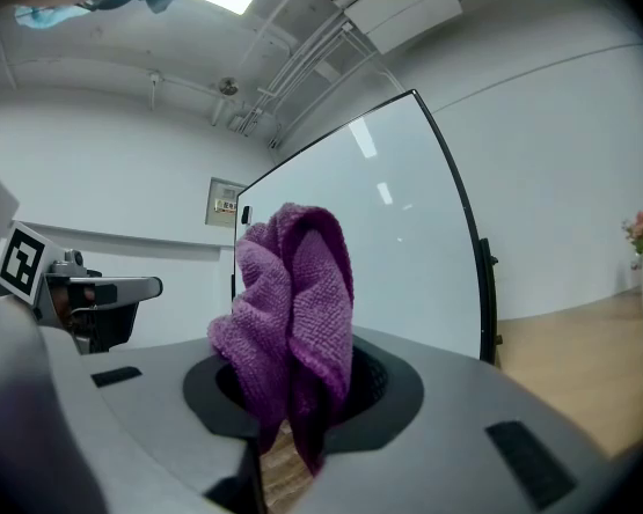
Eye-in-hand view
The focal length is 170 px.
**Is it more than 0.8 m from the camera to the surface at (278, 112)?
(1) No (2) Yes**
(2)

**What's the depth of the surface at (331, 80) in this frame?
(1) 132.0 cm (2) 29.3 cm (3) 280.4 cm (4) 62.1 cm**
(1)

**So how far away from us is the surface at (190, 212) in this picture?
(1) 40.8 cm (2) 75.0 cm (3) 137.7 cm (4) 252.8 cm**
(3)

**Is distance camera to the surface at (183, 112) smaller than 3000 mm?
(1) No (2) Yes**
(2)

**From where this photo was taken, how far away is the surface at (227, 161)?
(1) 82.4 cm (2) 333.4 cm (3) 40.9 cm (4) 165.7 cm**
(4)

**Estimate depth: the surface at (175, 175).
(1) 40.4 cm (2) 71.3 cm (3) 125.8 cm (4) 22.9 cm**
(3)

